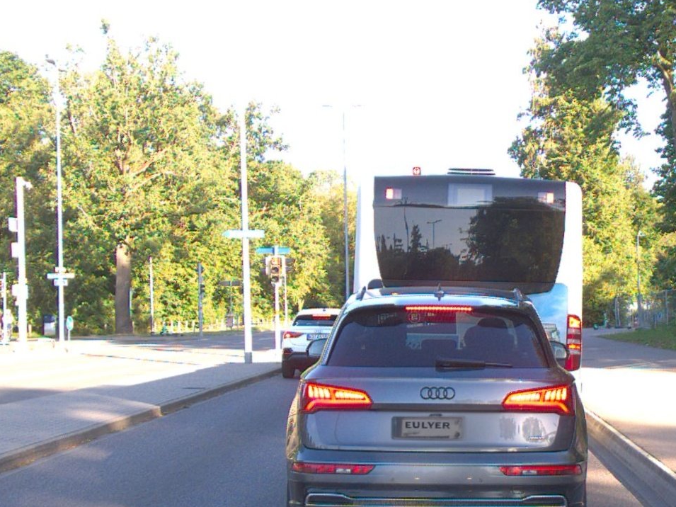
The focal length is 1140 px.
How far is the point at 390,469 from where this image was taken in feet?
21.0

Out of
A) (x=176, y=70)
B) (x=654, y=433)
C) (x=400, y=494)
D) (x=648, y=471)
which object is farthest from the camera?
(x=176, y=70)

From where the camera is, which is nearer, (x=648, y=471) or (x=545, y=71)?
(x=648, y=471)

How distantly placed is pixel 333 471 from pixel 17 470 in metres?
5.56

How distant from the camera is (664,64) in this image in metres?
38.2

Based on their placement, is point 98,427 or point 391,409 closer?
point 391,409

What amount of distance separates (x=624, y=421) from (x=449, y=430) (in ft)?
25.0

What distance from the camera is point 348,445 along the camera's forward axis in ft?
21.6

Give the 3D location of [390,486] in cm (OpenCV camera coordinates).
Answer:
(29, 125, 639)

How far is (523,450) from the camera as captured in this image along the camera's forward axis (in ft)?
21.0

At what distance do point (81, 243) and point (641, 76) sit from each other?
4980 centimetres

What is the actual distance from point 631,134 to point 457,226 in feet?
109

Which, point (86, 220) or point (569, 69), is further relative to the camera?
point (86, 220)

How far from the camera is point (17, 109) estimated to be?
82925 mm

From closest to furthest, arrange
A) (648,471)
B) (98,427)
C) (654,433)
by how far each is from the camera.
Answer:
(648,471) < (654,433) < (98,427)

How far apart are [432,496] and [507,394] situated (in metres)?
0.70

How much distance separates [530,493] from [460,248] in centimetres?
606

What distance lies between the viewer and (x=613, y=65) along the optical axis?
36989 mm

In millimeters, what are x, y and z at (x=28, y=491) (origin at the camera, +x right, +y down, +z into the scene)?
(-2596, 1925, 9953)

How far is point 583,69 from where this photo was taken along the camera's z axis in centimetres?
3818

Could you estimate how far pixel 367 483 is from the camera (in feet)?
21.1

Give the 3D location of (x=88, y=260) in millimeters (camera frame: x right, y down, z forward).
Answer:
(-17007, 517, 81071)

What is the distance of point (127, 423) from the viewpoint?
15.2m
